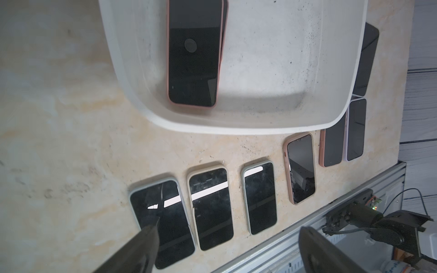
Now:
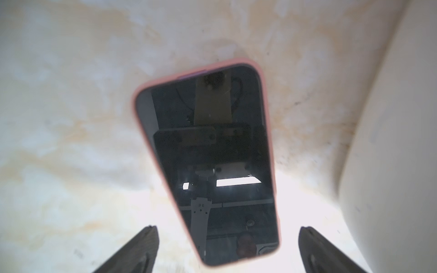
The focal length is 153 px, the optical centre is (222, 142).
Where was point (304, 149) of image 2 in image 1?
[147, 62]
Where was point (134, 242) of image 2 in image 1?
on the gripper
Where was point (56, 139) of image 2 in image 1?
out of view
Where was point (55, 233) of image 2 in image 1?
out of view
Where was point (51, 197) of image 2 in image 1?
out of view
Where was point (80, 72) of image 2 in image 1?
out of view
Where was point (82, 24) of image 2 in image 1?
out of view
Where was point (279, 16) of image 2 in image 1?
out of view
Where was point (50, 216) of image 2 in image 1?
out of view
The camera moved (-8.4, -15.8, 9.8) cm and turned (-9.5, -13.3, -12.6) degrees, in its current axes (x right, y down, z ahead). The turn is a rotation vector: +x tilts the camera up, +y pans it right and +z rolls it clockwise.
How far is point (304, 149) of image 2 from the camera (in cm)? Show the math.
In image 1: (147, 62)
Lens distortion: small
Corrected for the turn = (147, 62) rotated by (9.5, 13.3, 12.6) degrees = (203, 22)
Parallax in y = 22 - 149 = -127 px
Pixels from centre = 22 - 142 = -120 px
Depth = (focal length · move down - pixels from centre · move ahead) / parallax = (153 · (-15.8) - (-120) · 9.8) / (-127) = (-2417.4 - (-1176)) / (-127) = -1241.4 / (-127) = 9.8 cm
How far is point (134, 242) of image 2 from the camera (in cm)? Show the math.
In image 1: it moves with the camera, so can't triangulate
Depth by eye ≈ 7.5 cm
